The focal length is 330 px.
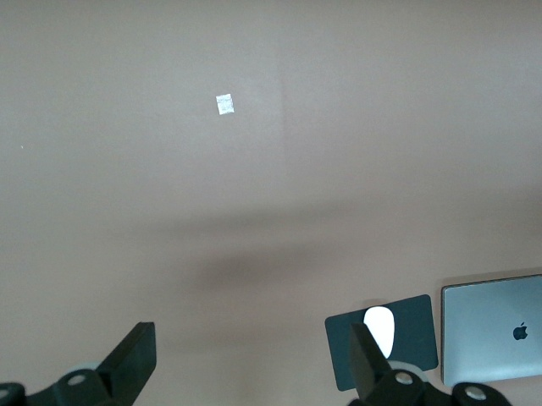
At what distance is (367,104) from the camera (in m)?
0.549

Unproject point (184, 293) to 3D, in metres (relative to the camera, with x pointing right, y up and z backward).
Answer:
(-0.160, -0.156, -0.586)

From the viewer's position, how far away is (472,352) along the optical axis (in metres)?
0.641

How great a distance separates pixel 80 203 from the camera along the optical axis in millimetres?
543

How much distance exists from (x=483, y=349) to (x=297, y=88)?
61.6 centimetres

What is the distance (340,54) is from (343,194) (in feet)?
0.755

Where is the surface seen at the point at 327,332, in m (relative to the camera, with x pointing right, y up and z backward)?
(0.101, -0.239, -0.618)

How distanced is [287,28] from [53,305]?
24.25 inches

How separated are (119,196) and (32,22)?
28.6 cm

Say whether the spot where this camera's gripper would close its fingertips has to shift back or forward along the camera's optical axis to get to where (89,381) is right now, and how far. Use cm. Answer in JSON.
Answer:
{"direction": "back", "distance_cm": 6.0}

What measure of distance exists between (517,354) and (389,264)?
33.5 cm

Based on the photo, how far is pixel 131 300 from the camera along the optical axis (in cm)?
58.1

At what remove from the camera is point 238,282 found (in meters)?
0.590

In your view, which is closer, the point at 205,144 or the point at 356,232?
the point at 205,144

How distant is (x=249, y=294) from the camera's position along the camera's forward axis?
23.44 inches

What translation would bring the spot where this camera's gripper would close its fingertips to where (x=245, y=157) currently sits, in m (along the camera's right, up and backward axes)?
(-0.037, 0.144, -0.386)

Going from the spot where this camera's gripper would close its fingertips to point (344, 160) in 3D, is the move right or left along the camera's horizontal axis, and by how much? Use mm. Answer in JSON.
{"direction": "right", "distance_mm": 131}

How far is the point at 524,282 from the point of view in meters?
0.622

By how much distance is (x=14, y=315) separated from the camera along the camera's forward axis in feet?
1.868

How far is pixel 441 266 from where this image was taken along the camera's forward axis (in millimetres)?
613

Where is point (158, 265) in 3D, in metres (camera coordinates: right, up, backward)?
(-0.201, -0.103, -0.573)

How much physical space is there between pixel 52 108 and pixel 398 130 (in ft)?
1.860

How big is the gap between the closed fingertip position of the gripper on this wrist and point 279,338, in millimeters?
489

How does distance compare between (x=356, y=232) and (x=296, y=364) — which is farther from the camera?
(x=296, y=364)
